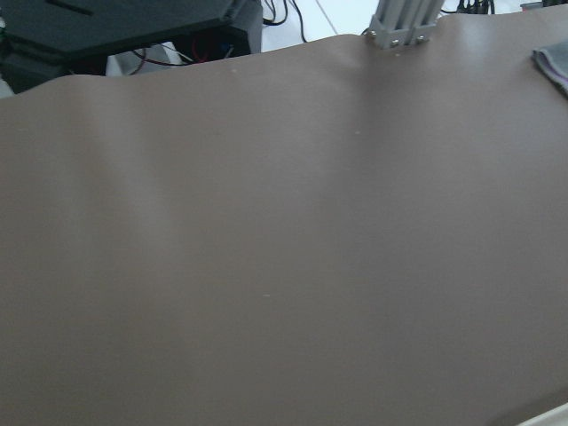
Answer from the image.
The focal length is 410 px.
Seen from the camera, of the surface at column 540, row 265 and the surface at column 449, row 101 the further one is the surface at column 449, row 101.
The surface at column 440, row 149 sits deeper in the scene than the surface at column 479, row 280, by 70 mm.
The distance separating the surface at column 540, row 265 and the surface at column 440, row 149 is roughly 151 mm.
